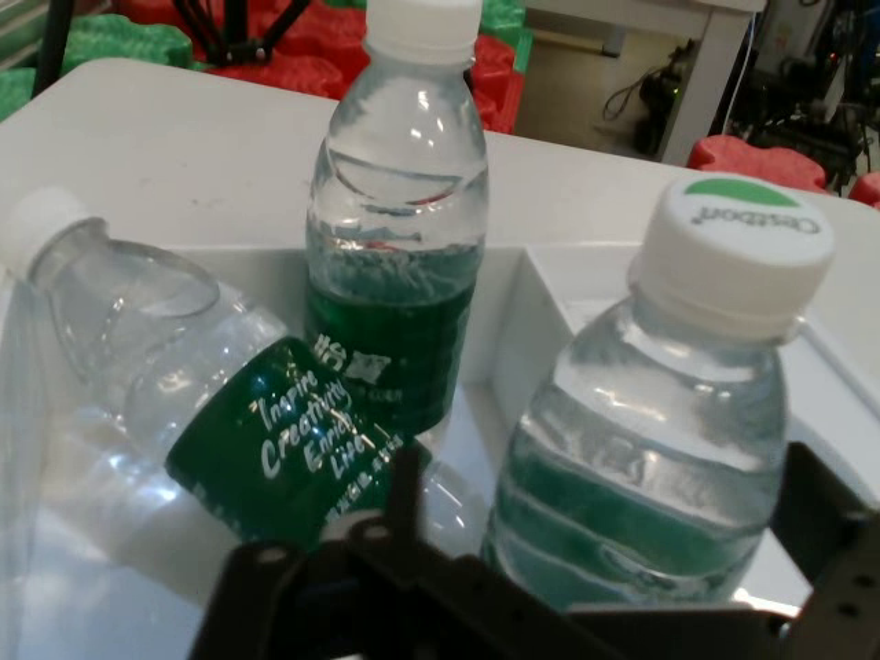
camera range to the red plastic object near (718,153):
73.9 cm
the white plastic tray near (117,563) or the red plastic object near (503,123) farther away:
The red plastic object
